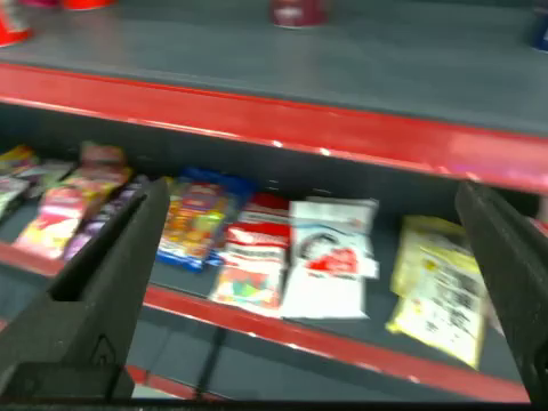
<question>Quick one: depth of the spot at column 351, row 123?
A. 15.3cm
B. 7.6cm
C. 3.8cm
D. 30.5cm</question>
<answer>D</answer>
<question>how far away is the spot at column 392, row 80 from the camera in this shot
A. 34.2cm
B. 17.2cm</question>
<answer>A</answer>
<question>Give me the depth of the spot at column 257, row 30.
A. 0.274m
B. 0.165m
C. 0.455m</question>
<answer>C</answer>
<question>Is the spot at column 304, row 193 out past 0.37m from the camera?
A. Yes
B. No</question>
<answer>A</answer>
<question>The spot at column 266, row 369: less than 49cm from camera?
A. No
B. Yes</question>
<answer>A</answer>
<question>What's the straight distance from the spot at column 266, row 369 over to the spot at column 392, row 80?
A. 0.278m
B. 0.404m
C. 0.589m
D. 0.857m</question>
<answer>D</answer>
